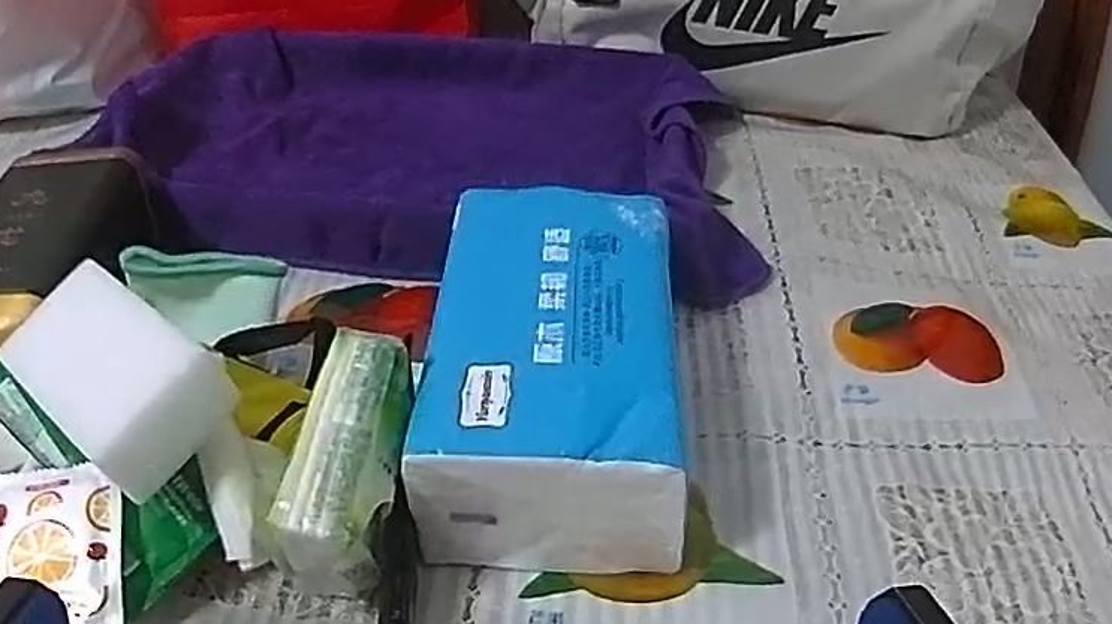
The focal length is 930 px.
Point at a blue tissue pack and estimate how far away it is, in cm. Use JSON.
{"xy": [548, 424], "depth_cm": 28.2}
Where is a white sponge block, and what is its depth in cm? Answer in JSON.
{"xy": [115, 376], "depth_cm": 27.5}
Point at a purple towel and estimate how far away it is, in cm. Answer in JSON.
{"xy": [333, 153], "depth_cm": 53.5}
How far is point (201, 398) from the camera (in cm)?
27.8
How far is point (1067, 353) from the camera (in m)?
0.37
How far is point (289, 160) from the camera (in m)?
0.53
